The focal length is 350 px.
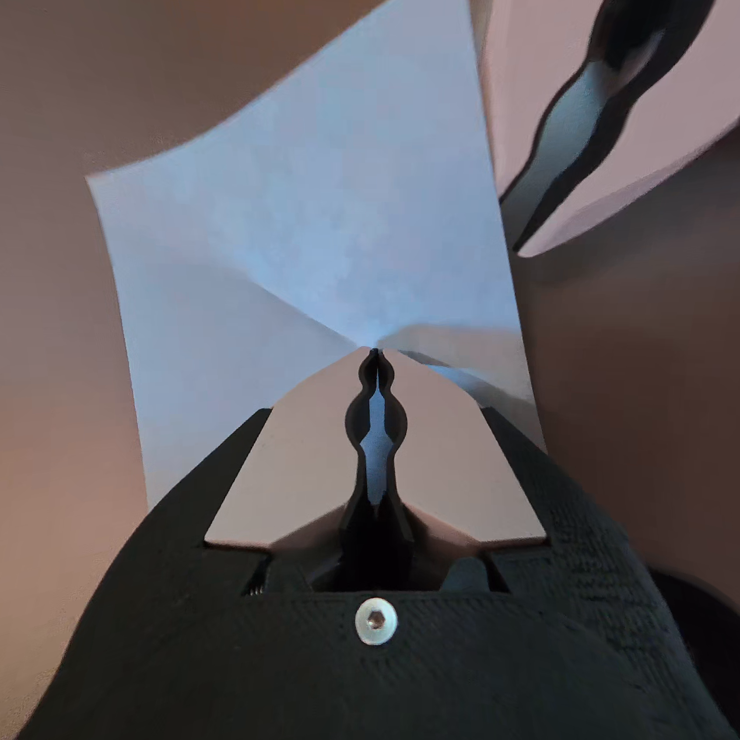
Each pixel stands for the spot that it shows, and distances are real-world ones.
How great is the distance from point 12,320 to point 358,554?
166 mm

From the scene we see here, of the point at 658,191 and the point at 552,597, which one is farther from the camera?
the point at 658,191

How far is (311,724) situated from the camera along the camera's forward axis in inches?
1.56

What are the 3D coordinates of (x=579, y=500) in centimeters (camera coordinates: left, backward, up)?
(-4.2, -6.9, -2.6)

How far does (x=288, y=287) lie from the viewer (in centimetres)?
15.4

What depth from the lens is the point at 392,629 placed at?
0.049 metres

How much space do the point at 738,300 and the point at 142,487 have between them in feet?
0.879

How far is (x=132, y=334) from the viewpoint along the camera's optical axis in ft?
0.483

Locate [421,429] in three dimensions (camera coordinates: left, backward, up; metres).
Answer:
(-0.013, -0.088, -0.015)

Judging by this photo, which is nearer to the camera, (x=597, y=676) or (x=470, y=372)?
(x=597, y=676)

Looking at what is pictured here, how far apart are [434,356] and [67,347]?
14.9cm

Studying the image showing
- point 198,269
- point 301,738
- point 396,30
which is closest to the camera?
point 301,738

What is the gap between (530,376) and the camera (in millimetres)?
148

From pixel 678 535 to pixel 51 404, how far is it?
0.251 metres

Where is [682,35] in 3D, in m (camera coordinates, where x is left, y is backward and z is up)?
(-0.073, -0.082, 0.078)

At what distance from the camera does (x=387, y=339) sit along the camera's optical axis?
15.0 cm

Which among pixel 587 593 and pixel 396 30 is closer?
pixel 587 593

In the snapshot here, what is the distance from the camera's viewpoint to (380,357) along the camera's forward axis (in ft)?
0.413

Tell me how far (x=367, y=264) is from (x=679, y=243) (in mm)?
149

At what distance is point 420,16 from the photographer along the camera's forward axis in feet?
0.376

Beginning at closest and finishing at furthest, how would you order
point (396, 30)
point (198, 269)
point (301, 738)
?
1. point (301, 738)
2. point (396, 30)
3. point (198, 269)

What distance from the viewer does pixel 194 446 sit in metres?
0.138

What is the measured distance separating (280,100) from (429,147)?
10.7 cm
